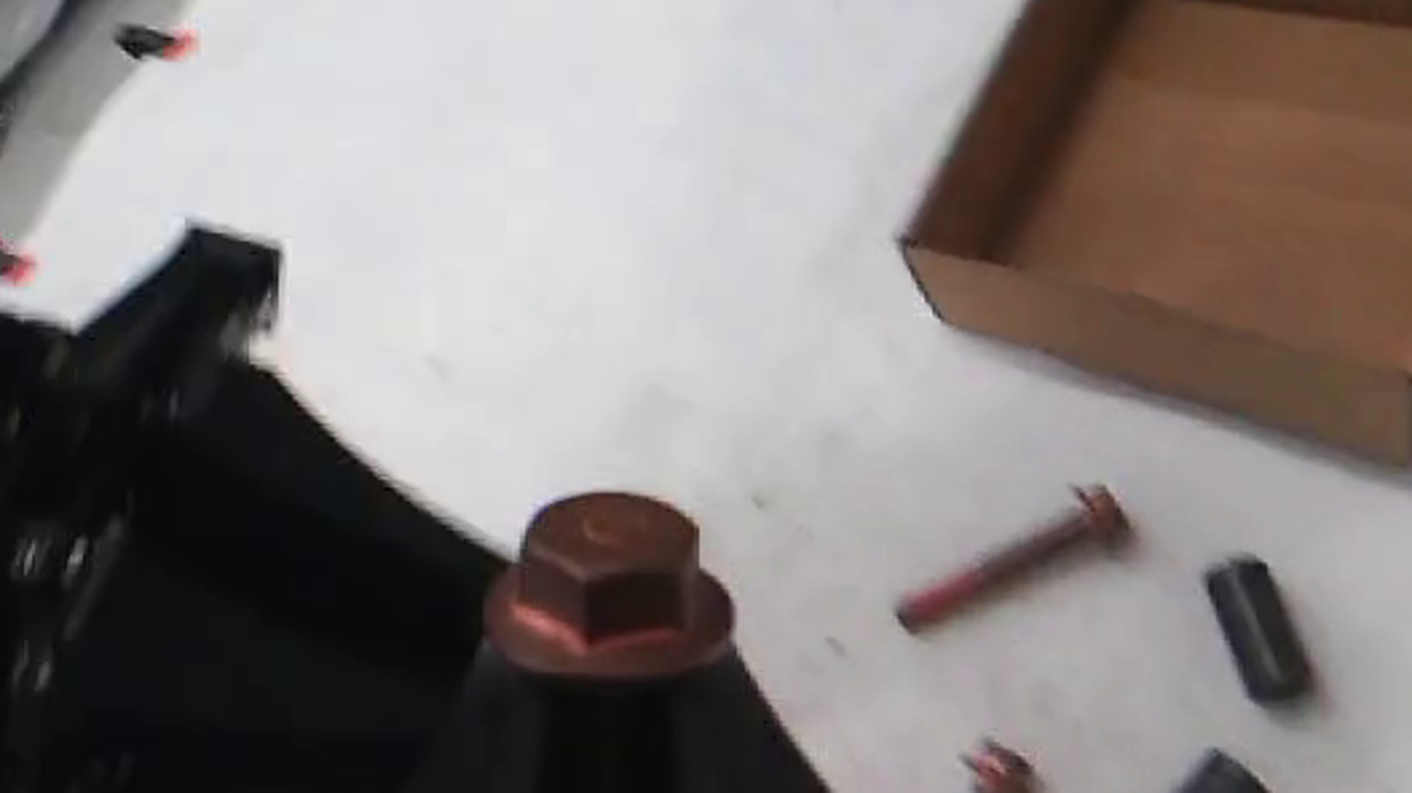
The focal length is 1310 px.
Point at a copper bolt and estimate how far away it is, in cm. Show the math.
Location: (1094, 523)
Endpoints: (898, 605), (1118, 506)
Apparent size = √((1118 - 898)² + (605 - 506)²) = 241 px
Physical size ≈ 7.5 cm
Depth = focal length · physical size / apparent size = 1310 · 7.5 / 241 = 40.8 cm
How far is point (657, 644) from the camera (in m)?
0.099
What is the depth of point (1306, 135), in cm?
45.2
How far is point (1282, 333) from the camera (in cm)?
41.9
